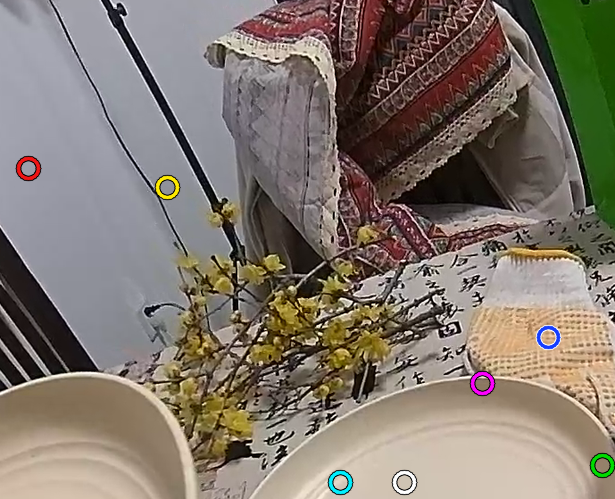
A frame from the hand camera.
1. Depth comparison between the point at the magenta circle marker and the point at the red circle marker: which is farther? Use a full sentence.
Looking at the point at the magenta circle marker and the point at the red circle marker, the one further back is the point at the red circle marker.
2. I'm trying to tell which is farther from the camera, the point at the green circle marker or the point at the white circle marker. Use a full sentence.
Given the point at the green circle marker and the point at the white circle marker, the farther one from the lens is the point at the white circle marker.
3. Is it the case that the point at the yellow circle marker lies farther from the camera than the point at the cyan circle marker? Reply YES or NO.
YES.
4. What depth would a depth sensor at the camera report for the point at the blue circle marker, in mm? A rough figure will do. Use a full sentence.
From the viewpoint of this photo, the point at the blue circle marker is 406 mm away.
